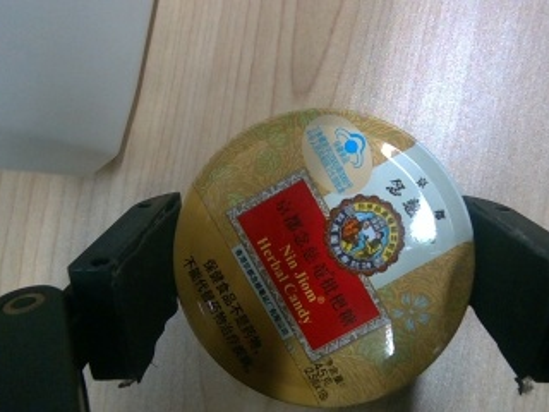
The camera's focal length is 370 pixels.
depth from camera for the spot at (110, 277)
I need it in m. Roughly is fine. 0.06 meters
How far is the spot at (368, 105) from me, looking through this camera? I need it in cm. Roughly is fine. 11 centimeters
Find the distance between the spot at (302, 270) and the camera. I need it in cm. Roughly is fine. 8 centimeters
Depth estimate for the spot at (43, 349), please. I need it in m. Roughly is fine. 0.05 meters
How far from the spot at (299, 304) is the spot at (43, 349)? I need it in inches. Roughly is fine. 2 inches
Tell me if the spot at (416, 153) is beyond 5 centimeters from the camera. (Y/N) Y
